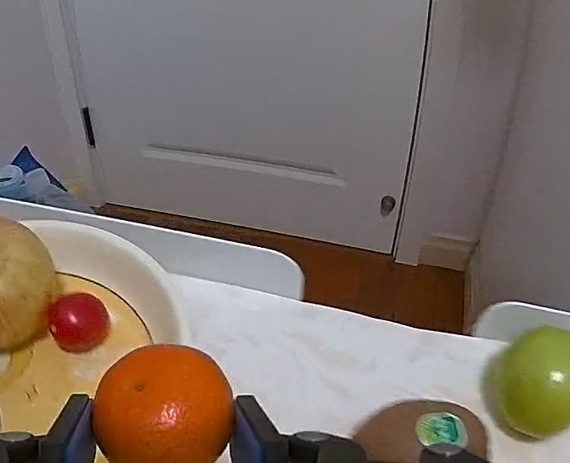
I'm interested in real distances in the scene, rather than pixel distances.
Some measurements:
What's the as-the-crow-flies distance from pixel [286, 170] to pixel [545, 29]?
67.7 cm
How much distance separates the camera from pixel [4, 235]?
29.4 cm
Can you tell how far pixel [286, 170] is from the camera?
139.6 cm
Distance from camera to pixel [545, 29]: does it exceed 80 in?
no
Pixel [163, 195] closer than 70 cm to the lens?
no
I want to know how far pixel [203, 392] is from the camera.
12.6 cm
